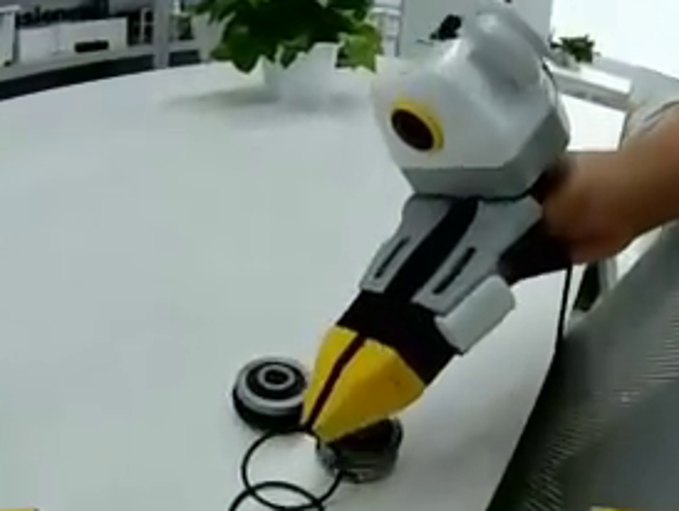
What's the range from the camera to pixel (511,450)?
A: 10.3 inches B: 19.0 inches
A: 10.3 inches
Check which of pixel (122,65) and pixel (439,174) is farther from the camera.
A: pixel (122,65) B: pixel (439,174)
A: pixel (122,65)
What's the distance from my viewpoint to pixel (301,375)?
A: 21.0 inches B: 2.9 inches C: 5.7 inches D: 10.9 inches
D: 10.9 inches
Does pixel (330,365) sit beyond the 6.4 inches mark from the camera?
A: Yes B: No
A: Yes
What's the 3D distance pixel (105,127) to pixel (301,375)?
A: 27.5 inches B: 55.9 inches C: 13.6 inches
A: 27.5 inches
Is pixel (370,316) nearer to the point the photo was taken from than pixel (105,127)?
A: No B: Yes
B: Yes
